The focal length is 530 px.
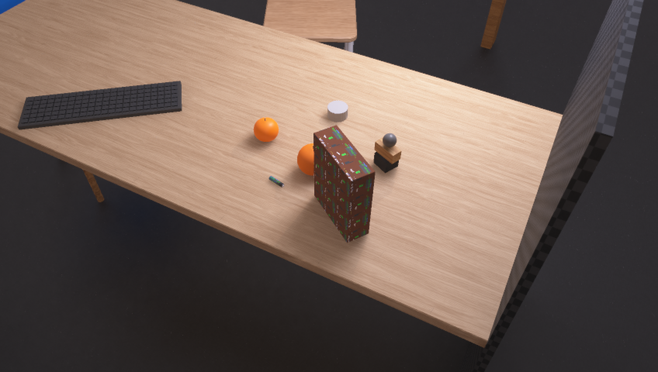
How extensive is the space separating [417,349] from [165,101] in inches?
47.29

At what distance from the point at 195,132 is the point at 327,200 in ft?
1.52

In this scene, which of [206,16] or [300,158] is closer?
[300,158]

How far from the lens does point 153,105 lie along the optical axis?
149.5 centimetres

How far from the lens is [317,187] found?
1.25 meters

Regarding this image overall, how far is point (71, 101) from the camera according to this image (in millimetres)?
1503

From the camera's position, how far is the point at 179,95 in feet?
5.02

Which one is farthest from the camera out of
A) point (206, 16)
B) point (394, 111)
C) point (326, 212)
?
point (206, 16)

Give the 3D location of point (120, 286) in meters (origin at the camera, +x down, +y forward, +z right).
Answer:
(0.390, 2.062, -0.809)

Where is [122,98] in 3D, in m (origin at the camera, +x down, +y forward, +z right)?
(-0.249, 1.515, -0.588)

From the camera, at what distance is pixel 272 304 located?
2.02m

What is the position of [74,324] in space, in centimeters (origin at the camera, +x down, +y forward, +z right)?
(50.9, 195.2, -93.7)

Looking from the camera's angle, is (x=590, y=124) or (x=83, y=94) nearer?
(x=590, y=124)

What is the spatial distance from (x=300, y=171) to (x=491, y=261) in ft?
1.67

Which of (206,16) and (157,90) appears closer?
(157,90)

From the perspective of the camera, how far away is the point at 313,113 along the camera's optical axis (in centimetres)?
150.4

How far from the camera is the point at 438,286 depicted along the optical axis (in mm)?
1126

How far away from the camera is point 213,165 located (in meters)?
1.36

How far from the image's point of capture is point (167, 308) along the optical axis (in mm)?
2001

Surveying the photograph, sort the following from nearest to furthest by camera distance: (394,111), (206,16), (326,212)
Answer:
(326,212), (394,111), (206,16)

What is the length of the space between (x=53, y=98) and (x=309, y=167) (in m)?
0.80

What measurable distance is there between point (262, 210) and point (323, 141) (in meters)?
0.25

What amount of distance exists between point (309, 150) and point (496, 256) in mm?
496
